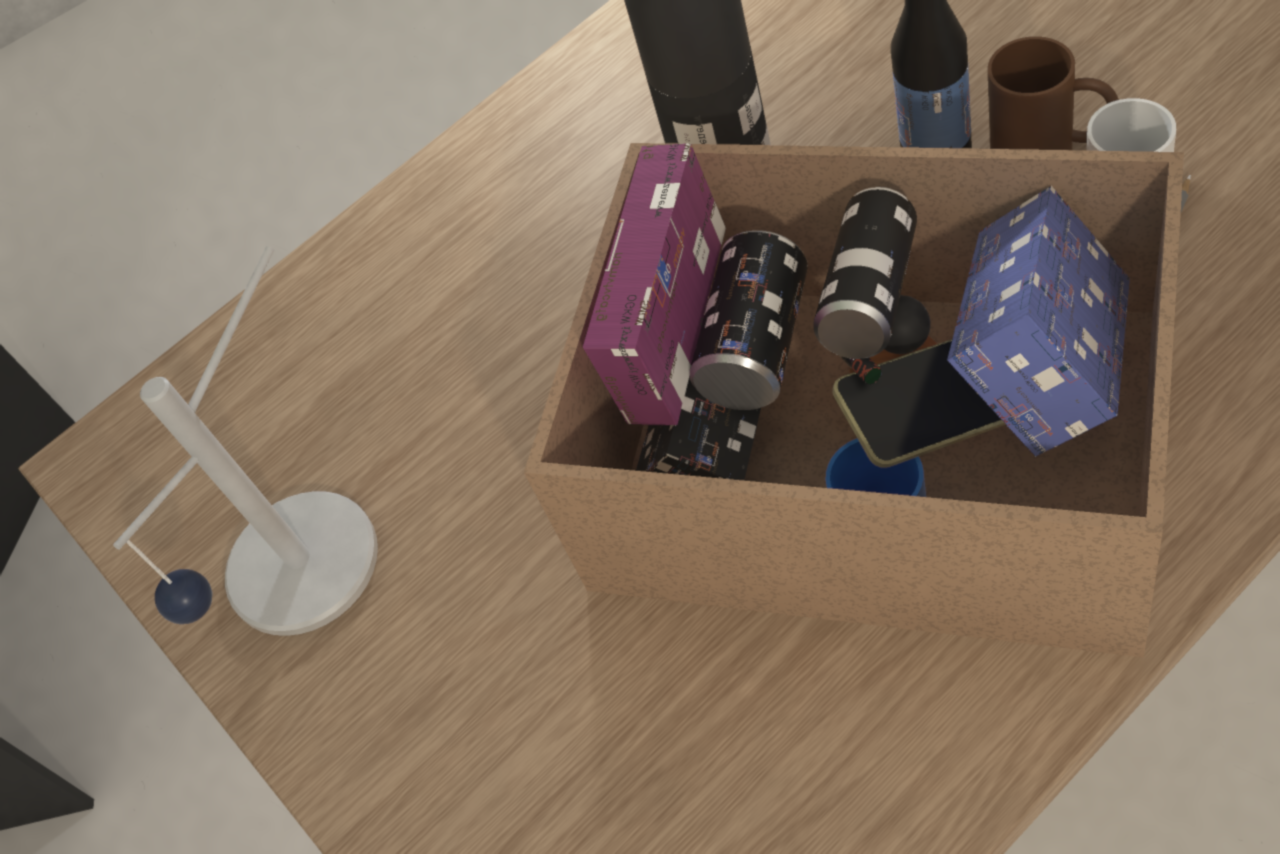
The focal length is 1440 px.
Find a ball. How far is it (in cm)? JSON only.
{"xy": [909, 326], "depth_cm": 102.7}
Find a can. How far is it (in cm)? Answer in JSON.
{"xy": [749, 321], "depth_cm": 101.7}
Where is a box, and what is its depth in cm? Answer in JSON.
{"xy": [1043, 324], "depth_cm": 90.8}
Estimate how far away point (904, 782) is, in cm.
95.7
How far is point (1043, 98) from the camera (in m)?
1.142
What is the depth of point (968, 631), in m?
0.998
